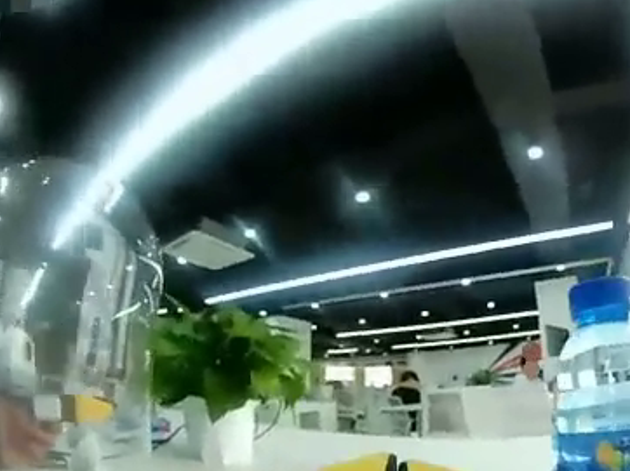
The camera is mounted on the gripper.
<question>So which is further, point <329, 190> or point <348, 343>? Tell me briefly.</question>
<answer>Of point <329, 190> and point <348, 343>, the one farther from the camera is point <348, 343>.</answer>
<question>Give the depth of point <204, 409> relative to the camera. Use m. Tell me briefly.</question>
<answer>The z-distance from the camera to point <204, 409> is 0.60 m.</answer>
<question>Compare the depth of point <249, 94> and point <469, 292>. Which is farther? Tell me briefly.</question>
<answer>Of point <249, 94> and point <469, 292>, the one sitting further away is point <469, 292>.</answer>
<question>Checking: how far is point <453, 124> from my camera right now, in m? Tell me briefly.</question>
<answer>Point <453, 124> sits 2.59 m from the camera.</answer>
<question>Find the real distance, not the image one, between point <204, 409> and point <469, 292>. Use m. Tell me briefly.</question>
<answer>The segment joining point <204, 409> and point <469, 292> has a length of 5.04 m.</answer>
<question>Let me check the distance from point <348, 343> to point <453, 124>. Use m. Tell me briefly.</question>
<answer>The direct distance between point <348, 343> and point <453, 124> works out to 4.03 m.</answer>
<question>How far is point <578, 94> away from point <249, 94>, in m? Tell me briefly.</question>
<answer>Between point <578, 94> and point <249, 94>, the distance is 2.41 m.</answer>
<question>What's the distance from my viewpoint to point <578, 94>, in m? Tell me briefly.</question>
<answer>Point <578, 94> is at a depth of 2.06 m.</answer>
